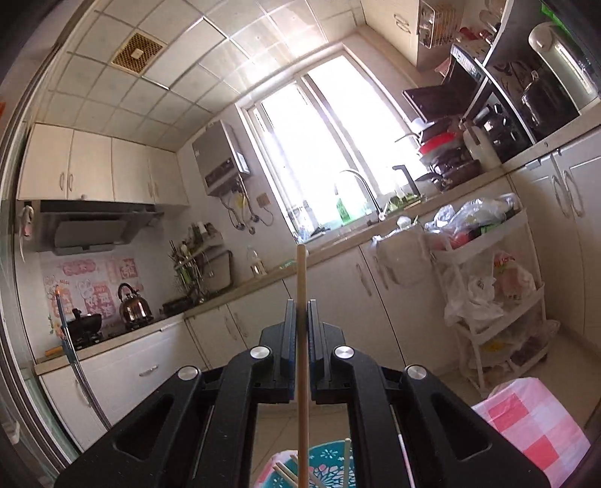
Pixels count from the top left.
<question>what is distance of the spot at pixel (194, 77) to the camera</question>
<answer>121 centimeters</answer>
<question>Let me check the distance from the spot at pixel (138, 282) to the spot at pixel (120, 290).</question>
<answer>39 centimeters</answer>
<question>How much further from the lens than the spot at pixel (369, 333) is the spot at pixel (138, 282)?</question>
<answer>63 centimeters</answer>
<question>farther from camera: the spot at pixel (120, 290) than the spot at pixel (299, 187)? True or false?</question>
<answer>false</answer>
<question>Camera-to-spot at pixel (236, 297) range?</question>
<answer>114 centimeters</answer>
